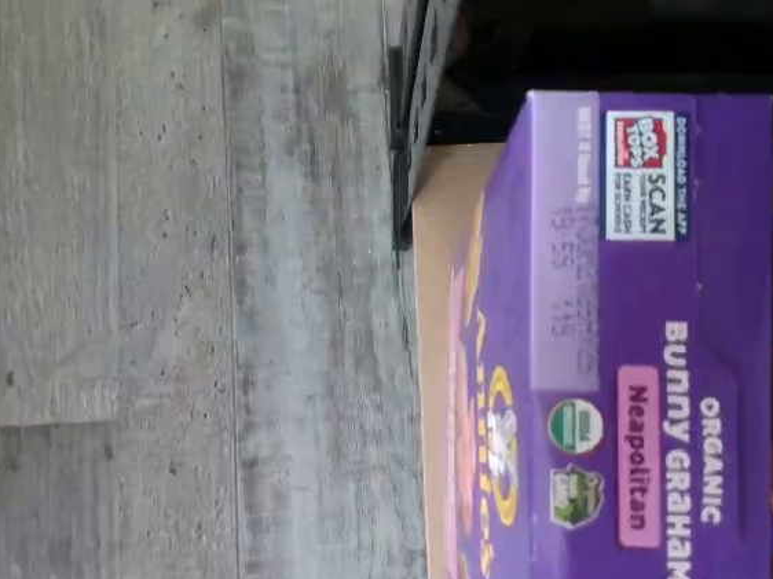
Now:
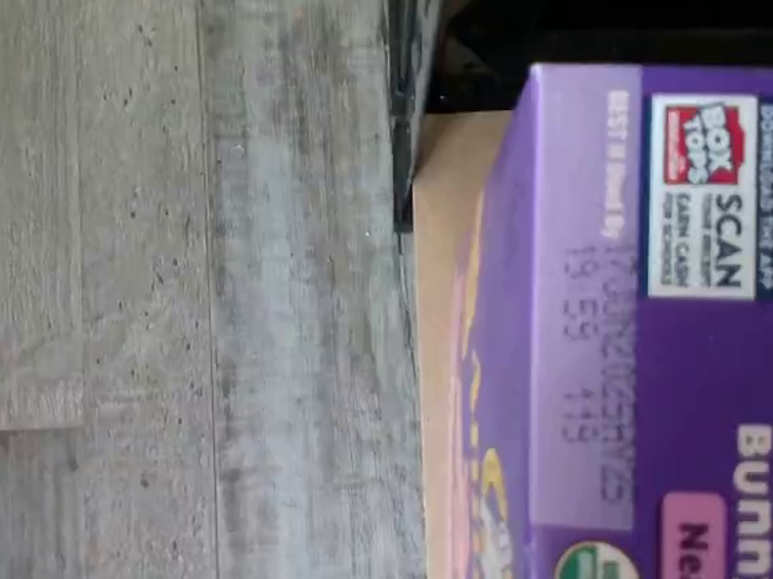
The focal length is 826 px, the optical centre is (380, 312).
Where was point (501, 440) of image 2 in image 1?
[506, 354]
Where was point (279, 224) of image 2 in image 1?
[293, 243]
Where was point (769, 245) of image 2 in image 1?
[683, 206]
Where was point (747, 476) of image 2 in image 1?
[672, 354]
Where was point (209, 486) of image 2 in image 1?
[230, 473]
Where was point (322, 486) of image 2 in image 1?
[331, 473]
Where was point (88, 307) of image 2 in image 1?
[124, 315]
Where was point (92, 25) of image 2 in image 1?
[130, 70]
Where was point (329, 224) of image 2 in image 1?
[337, 243]
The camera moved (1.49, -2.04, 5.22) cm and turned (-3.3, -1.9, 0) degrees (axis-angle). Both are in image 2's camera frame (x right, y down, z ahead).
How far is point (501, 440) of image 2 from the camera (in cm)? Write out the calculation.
Match in image 1: (506, 354)
Lens distortion: small
Corrected for the turn = (506, 354) rotated by (3.3, 1.9, 0) degrees = (534, 306)
Parallax in y = 306 − 440 = -134 px
Pixels from centre = 306 − 312 = -6 px
Depth = (focal length × move down − pixels from centre × move ahead) / parallax = (826 × (-2.04) − (-6) × 5.22) / (-134) = (-1685.04 − (-31.32)) / (-134) = -1653.72 / (-134) = 12.3 cm
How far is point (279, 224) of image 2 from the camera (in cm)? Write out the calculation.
Match in image 1: (293, 243)
Lens distortion: small
Corrected for the turn = (293, 243) rotated by (3.3, 1.9, 0) degrees = (320, 195)
Parallax in x = 320 − 279 = 41 px
Pixels from centre = 320 − 380 = -60 px
Depth = (focal length × move right − pixels from centre × move ahead) / parallax = (826 × 1.49 − (-60) × 5.22) / 41 = (1230.74 − (-313.2)) / 41 = 1543.94 / 41 = 37.7 cm
